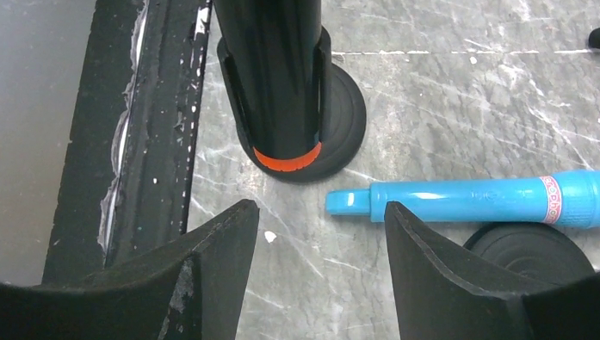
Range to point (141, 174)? 34.6 centimetres
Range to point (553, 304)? 3.9 centimetres
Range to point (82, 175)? 35.1 centimetres
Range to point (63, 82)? 37.8 centimetres
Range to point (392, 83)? 33.8 centimetres
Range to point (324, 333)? 29.6 centimetres
